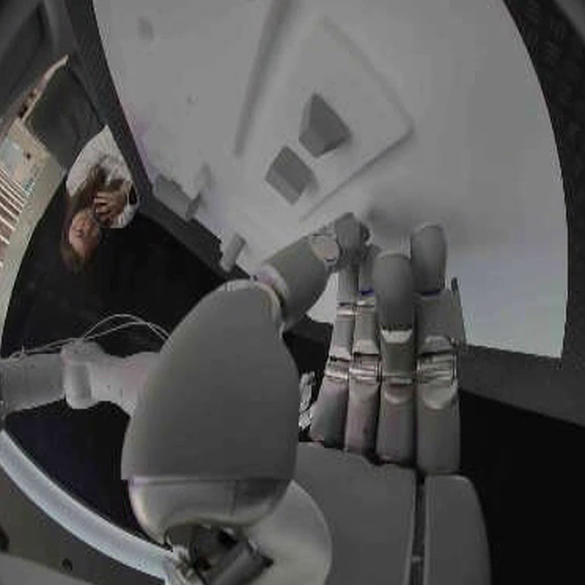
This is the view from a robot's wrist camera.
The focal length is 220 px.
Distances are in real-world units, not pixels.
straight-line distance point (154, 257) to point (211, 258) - 40.1 cm
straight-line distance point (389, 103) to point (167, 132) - 18.9 cm
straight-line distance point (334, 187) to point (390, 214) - 3.6 cm
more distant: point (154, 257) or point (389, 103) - point (154, 257)
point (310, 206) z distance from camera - 14.8 cm
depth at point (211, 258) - 51.2 cm
